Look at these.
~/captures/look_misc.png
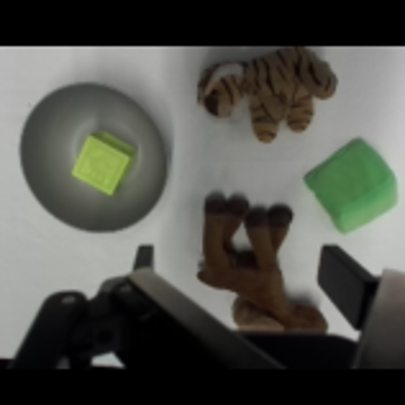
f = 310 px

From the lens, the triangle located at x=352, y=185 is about 38.0 centimeters away.
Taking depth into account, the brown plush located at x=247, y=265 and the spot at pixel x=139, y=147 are 21.1 centimeters apart.
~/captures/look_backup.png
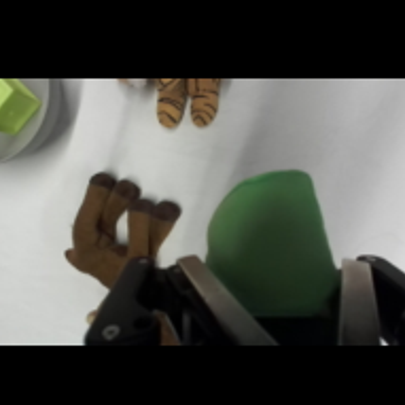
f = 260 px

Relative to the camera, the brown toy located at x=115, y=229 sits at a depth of 32.8 centimeters.
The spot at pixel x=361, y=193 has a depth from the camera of 33.5 centimeters.
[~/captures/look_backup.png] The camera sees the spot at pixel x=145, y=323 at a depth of 8.0 centimeters.
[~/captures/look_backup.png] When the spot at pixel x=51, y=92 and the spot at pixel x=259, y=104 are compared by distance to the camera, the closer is the spot at pixel x=51, y=92.
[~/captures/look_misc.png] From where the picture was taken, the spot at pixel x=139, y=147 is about 41.0 centimeters away.
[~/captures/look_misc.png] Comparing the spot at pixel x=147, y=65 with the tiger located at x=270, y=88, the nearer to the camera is the tiger located at x=270, y=88.
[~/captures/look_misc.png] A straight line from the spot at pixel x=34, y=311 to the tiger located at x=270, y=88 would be 48.8 centimeters long.
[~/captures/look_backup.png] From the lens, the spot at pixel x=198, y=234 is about 33.7 centimeters away.
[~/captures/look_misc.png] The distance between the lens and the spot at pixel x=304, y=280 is 47.1 centimeters.
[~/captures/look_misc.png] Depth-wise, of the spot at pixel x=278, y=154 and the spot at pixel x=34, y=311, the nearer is the spot at pixel x=278, y=154.
